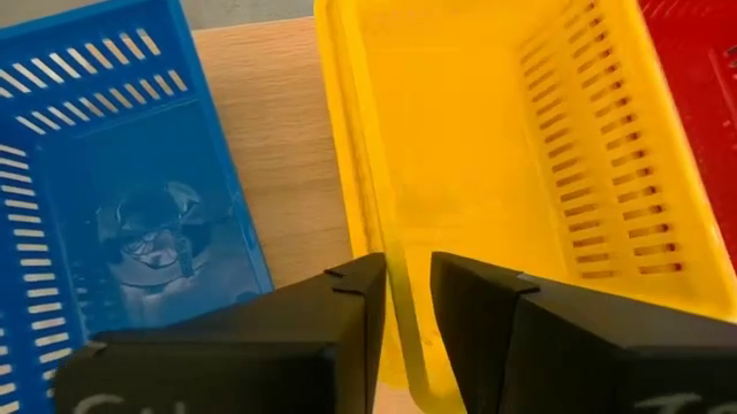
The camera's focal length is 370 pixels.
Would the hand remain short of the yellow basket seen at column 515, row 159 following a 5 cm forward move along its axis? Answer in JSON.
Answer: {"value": true}
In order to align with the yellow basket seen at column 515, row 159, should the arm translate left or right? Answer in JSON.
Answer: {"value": "right"}
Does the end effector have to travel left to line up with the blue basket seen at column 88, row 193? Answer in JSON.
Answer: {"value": true}
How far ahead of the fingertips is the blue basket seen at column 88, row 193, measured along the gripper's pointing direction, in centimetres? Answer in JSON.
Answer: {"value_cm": 8.3}
